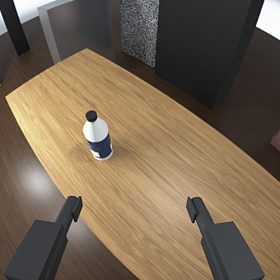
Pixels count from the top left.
Prompt: I'm trying to figure out if the bottle at column 97, row 136 or the spot at pixel column 219, row 72 is closer to the camera. Which?
Response: the bottle at column 97, row 136

Prompt: which one is more distant the spot at pixel column 212, row 118 or the spot at pixel column 158, row 128
Response: the spot at pixel column 212, row 118

Prompt: Looking at this photo, what's the depth of the spot at pixel column 166, row 70? No need to be exact.
Response: 1636 millimetres

Prompt: The spot at pixel column 182, row 5 or the spot at pixel column 255, row 224: which one is nearer the camera?
Response: the spot at pixel column 255, row 224

Prompt: From the viewpoint of this shot, is the spot at pixel column 32, row 208 under 2100 millimetres away? True or false?
Response: true

